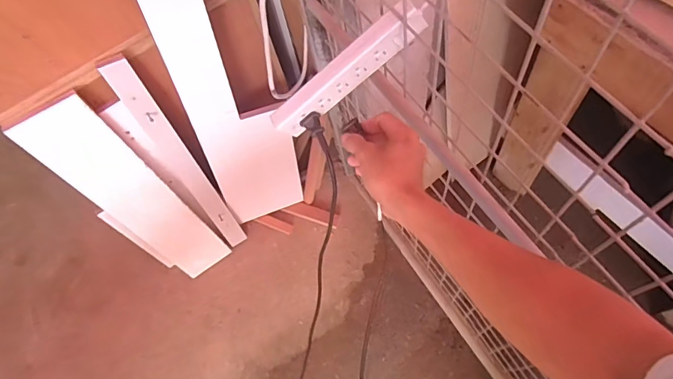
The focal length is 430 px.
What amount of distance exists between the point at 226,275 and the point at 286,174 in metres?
0.37

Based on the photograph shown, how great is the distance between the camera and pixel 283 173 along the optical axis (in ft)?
4.18

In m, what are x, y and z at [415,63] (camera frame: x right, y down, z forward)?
(0.207, -0.326, 1.108)

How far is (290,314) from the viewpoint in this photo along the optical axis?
4.380 ft

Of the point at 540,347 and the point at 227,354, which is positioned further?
the point at 227,354

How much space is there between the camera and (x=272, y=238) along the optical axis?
139.3cm

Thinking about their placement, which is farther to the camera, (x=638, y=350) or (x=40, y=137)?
(x=40, y=137)

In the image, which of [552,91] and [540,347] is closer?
[540,347]

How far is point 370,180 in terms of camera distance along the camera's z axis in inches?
19.23

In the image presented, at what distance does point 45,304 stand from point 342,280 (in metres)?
0.89

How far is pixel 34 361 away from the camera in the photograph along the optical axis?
1298 mm

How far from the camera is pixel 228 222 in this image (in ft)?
4.25

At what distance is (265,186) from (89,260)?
63.4 centimetres

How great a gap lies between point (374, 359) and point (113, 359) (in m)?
0.76

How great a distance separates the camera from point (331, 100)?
1.915 feet

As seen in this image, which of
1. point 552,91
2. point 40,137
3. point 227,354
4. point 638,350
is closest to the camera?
point 638,350

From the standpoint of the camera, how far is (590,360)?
1.014 ft

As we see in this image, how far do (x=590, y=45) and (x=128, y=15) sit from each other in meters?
0.87

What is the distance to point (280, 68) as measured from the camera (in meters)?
1.18

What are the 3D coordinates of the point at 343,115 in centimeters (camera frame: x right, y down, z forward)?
(2.1, -18.0, 105.8)

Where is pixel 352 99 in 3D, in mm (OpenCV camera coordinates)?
(38, -193, 932)

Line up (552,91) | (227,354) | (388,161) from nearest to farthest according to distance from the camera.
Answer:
1. (388,161)
2. (552,91)
3. (227,354)

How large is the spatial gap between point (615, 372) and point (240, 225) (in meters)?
1.17
